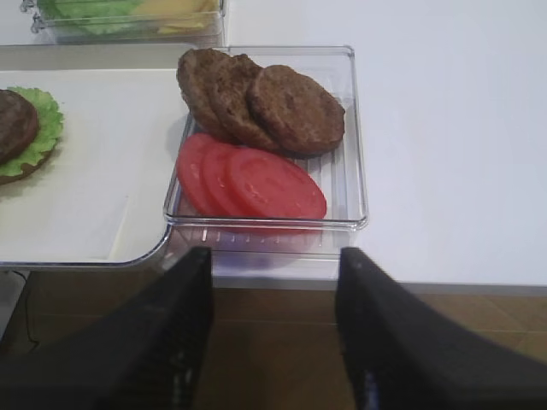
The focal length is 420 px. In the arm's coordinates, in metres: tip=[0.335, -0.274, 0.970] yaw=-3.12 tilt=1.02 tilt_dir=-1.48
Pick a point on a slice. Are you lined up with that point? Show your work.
Slice: at (274, 188)
Spot straight below the gripper: (301, 408)
Gap right in the image ~ -0.012 m
Gap up in the image ~ 0.137 m
Image right, in the arm's axes = (cos(yaw), sin(yaw)) = (cos(-3.12), sin(-3.12)) = (-1.000, -0.022)
Image up, in the arm's axes = (-sin(yaw), cos(yaw)) = (0.022, -1.000)
Move = gap right * image right + gap up * image up = -0.012 * (-1.000, -0.022) + 0.137 * (0.022, -1.000) = (0.015, -0.137) m
New position = tip + move = (0.335, -0.274) + (0.015, -0.137) = (0.350, -0.411) m
Distance to move = sqrt(0.015**2 + (-0.137)**2) = 0.138 m
Lined up (within 0.02 m)? 0.138 >= 0.02, so no
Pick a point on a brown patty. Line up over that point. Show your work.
Brown patty: at (297, 110)
Spot straight below the gripper: (301, 408)
Gap right in the image ~ 0.006 m
Gap up in the image ~ 0.216 m
Image right, in the arm's axes = (cos(yaw), sin(yaw)) = (cos(-3.12), sin(-3.12)) = (-1.000, -0.022)
Image up, in the arm's axes = (-sin(yaw), cos(yaw)) = (0.022, -1.000)
Move = gap right * image right + gap up * image up = 0.006 * (-1.000, -0.022) + 0.216 * (0.022, -1.000) = (-0.001, -0.216) m
New position = tip + move = (0.335, -0.274) + (-0.001, -0.216) = (0.334, -0.490) m
Distance to move = sqrt((-0.001)**2 + (-0.216)**2) = 0.216 m
Already lined up (within 0.02 m)? 0.216 >= 0.02, so no
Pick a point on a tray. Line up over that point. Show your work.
Tray: at (86, 211)
Spot straight below the gripper: (301, 408)
Gap right in the image ~ -0.164 m
Gap up in the image ~ 0.142 m
Image right, in the arm's axes = (cos(yaw), sin(yaw)) = (cos(-3.12), sin(-3.12)) = (-1.000, -0.022)
Image up, in the arm's axes = (-sin(yaw), cos(yaw)) = (0.022, -1.000)
Move = gap right * image right + gap up * image up = -0.164 * (-1.000, -0.022) + 0.142 * (0.022, -1.000) = (0.167, -0.138) m
New position = tip + move = (0.335, -0.274) + (0.167, -0.138) = (0.502, -0.412) m
Distance to move = sqrt(0.167**2 + (-0.138)**2) = 0.217 m
Already lined up (within 0.02 m)? 0.217 >= 0.02, so no
